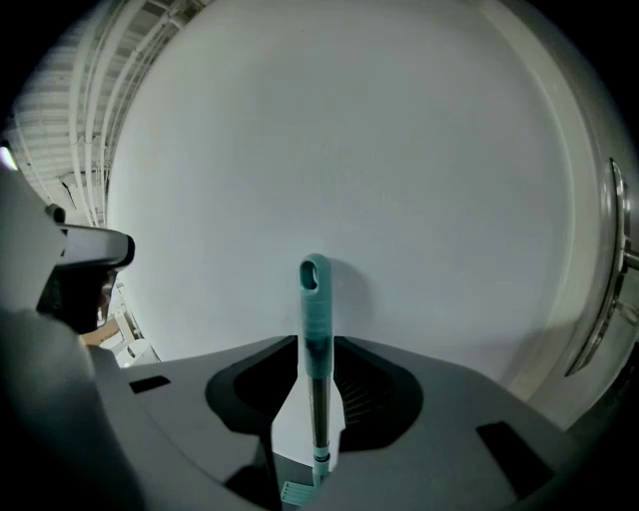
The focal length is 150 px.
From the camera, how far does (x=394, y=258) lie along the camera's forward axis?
0.319 ft

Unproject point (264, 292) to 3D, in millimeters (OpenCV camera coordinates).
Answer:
(-54, 35, 138)

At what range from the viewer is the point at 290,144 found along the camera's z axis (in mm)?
103

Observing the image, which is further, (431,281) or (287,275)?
(287,275)

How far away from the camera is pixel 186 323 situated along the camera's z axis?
18.4 cm

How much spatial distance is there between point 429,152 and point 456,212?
0.143ft

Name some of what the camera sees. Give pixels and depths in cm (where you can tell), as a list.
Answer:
- white wall [330,150]: 9.5 cm
- door handle [621,220]

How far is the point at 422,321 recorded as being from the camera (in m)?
0.098

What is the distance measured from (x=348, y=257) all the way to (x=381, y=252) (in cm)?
2.3

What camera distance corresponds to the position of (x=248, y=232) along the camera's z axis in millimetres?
132

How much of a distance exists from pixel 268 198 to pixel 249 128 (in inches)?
3.11

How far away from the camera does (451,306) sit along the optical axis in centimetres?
8.9

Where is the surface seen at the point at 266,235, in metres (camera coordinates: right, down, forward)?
(-0.047, -0.019, 0.126)

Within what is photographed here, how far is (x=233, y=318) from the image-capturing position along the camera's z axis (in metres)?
0.157

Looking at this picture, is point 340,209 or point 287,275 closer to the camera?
point 340,209

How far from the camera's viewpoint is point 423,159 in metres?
0.078

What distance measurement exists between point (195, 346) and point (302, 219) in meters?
0.271
